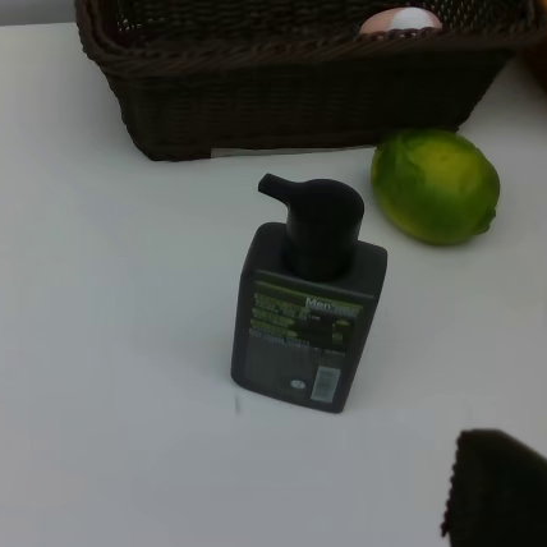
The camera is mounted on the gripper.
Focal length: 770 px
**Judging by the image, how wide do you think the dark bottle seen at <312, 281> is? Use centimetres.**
Approx. 6.1 centimetres

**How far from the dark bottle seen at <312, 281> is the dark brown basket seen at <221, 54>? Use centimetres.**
Approx. 17.5 centimetres

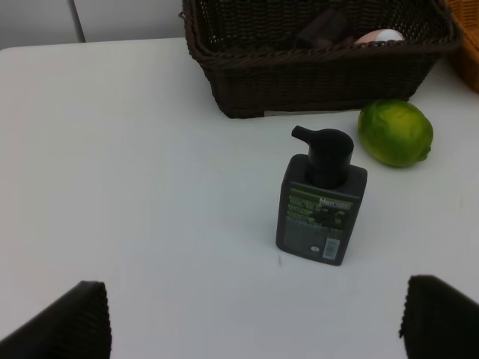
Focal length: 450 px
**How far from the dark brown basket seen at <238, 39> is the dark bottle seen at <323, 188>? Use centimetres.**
Approx. 33.9 centimetres

